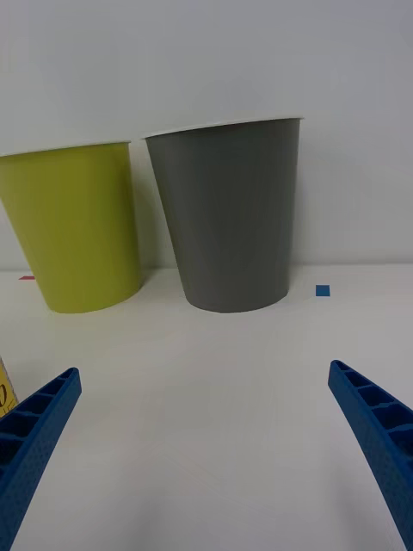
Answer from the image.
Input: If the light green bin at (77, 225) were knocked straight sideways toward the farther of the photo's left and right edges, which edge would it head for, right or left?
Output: Right
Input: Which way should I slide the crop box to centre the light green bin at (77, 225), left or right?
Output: Left
